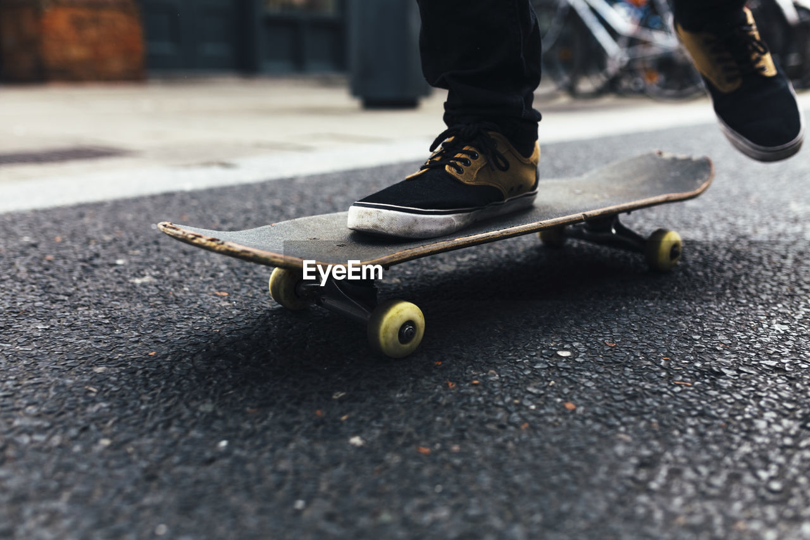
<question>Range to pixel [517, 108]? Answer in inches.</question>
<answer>Maybe 62.1 in.</answer>
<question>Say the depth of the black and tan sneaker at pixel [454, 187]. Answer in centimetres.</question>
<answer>150.1 cm or so.</answer>
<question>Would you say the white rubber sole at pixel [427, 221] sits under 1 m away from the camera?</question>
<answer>No.</answer>
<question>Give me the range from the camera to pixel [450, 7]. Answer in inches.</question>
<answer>It's 60.9 in away.</answer>
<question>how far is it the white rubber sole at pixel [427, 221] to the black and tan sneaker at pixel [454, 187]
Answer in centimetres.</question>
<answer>7.5 cm or so.</answer>
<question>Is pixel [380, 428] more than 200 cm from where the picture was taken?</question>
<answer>No.</answer>
